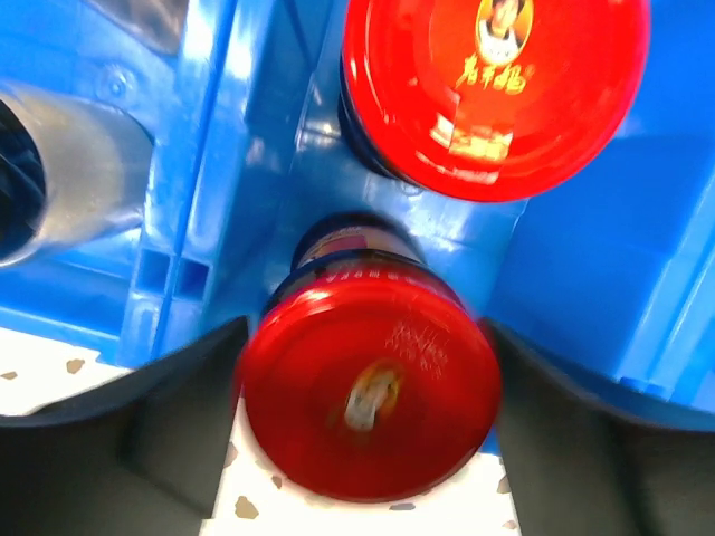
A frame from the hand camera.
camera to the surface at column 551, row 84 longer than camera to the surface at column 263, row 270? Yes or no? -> No.
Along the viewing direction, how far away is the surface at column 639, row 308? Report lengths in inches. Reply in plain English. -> The surface at column 639, row 308 lies at roughly 5.5 in from the camera.
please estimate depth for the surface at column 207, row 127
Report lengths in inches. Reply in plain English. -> The picture puts the surface at column 207, row 127 at a depth of 4.6 in.
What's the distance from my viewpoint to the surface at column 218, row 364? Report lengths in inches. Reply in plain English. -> In camera coordinates, the surface at column 218, row 364 has a depth of 4.8 in.
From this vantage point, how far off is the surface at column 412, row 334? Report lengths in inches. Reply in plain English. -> The distance between the lens and the surface at column 412, row 334 is 4.1 in.
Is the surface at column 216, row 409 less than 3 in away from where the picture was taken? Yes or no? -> No.
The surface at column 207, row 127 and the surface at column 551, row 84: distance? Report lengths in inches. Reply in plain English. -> The distance separating the surface at column 207, row 127 and the surface at column 551, row 84 is roughly 3.3 in.
